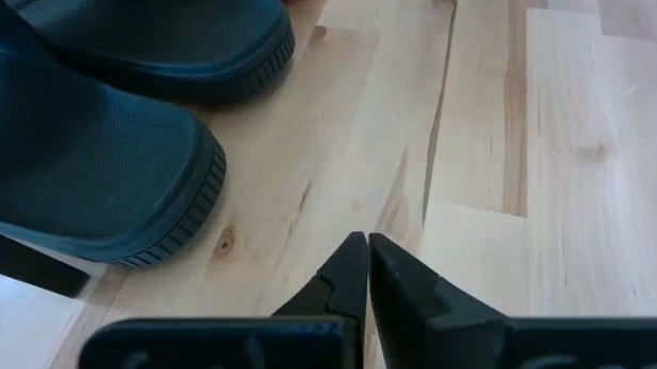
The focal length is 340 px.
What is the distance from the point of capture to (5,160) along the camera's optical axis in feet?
0.51

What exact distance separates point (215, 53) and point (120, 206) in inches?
3.51

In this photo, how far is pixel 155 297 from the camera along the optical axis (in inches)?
5.67

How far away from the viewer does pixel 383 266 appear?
0.08 meters

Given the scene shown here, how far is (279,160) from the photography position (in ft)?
0.57

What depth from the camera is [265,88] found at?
200mm

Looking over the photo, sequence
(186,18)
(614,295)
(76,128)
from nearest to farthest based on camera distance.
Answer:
(614,295) < (76,128) < (186,18)

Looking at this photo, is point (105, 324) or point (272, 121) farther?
point (272, 121)

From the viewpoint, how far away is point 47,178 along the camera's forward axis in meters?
0.15

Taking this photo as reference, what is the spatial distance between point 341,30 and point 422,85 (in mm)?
69

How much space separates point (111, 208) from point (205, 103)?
7.8 centimetres

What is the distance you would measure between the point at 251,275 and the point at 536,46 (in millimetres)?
207

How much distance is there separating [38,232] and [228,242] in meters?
0.07

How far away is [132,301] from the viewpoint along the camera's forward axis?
144 millimetres

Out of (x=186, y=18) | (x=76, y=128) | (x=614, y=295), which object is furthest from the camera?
(x=186, y=18)

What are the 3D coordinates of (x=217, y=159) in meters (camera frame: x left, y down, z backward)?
(0.050, -0.011, -0.155)

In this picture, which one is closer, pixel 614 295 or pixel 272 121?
pixel 614 295

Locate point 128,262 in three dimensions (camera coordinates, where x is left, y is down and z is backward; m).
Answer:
(0.080, 0.031, -0.138)

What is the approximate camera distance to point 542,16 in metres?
0.22

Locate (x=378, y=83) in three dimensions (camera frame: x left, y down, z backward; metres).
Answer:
(-0.029, -0.058, -0.196)

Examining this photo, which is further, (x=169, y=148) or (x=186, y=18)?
(x=186, y=18)

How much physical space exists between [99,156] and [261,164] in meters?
0.07

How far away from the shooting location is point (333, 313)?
5.9 centimetres
